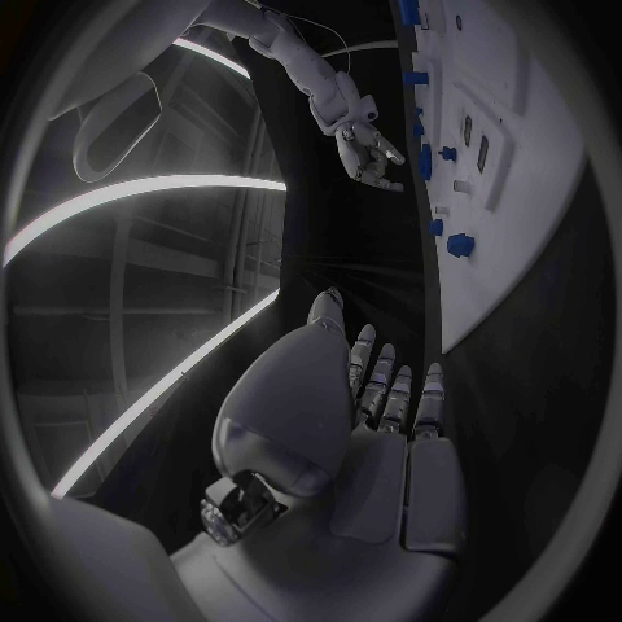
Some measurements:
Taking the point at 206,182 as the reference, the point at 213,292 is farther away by 0.90 m.
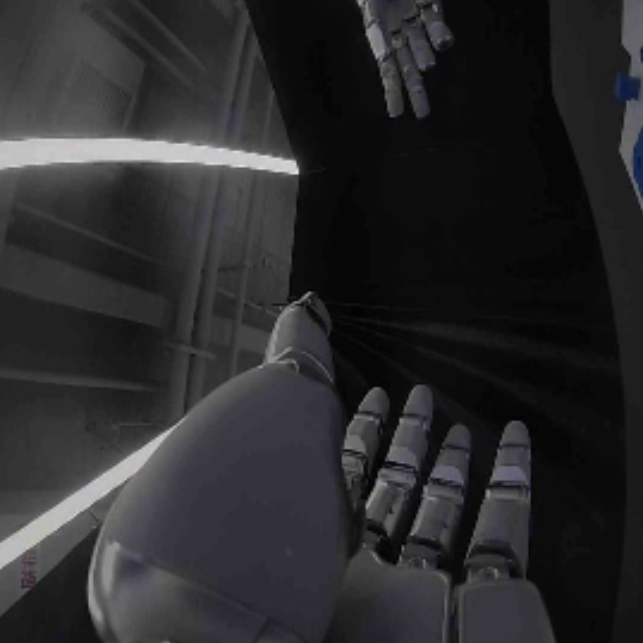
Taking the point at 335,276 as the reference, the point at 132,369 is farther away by 0.62 m.
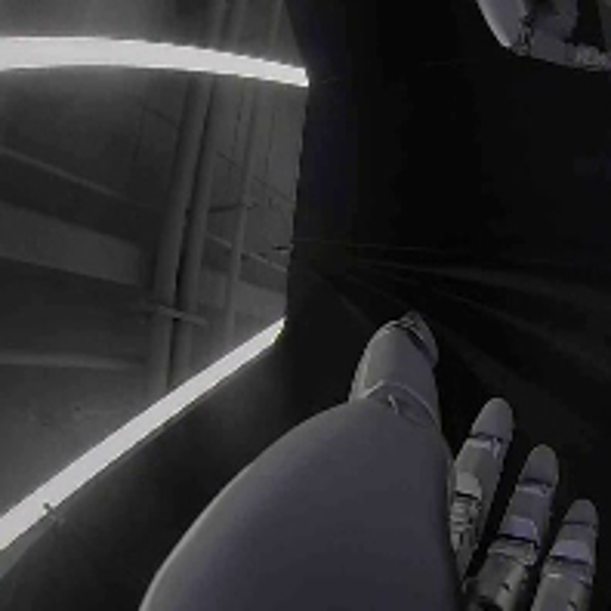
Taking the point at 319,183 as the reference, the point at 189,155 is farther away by 0.81 m.
